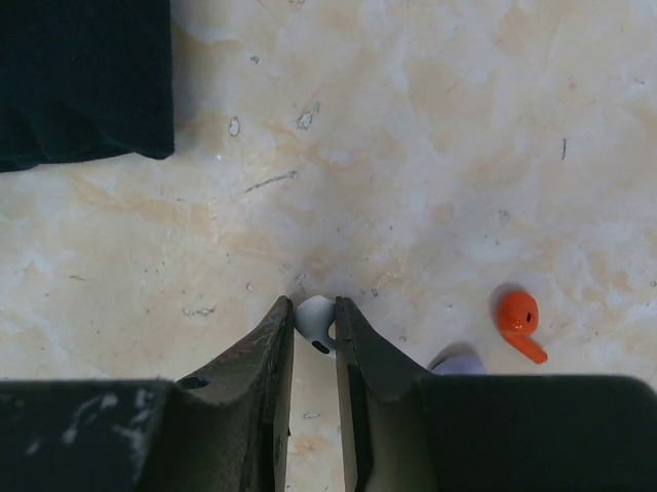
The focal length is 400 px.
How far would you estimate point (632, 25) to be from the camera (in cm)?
13.2

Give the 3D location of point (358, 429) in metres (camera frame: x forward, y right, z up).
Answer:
(0.068, 0.005, -0.031)

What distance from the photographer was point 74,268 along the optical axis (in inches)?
5.72

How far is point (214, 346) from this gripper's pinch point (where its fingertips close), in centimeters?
4.4

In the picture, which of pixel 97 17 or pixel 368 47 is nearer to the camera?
pixel 97 17

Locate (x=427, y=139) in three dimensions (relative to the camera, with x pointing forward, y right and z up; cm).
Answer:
(13.9, 3.4, 3.8)

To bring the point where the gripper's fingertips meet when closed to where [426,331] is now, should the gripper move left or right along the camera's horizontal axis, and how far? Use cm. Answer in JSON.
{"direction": "right", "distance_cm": 4.2}

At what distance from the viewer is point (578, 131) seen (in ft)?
0.460

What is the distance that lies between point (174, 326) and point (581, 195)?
0.521ft

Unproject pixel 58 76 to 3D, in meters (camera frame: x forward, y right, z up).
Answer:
(0.101, -0.069, 0.044)

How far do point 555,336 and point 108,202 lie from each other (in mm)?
176

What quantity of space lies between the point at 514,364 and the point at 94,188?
172 millimetres

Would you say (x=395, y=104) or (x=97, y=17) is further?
(x=395, y=104)

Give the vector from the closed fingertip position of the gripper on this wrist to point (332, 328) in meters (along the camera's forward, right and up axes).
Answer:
(0.002, 0.005, -0.010)

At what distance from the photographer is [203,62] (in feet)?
0.428

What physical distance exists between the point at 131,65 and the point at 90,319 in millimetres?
95

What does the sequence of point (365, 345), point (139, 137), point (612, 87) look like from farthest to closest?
point (612, 87) > point (139, 137) > point (365, 345)

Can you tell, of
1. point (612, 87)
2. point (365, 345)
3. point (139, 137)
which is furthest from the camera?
point (612, 87)

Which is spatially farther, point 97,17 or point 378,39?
point 378,39

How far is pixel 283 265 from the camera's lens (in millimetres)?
148

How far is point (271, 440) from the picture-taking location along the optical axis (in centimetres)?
7.1

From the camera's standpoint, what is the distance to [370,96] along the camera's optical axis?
0.135 meters

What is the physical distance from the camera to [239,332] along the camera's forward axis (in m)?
0.154

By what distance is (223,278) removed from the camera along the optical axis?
0.148m

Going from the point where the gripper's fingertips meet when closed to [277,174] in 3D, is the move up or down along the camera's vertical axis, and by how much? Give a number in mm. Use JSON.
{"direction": "up", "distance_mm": 46}

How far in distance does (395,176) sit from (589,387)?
0.114m

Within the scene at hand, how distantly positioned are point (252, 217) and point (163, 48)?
5.8cm
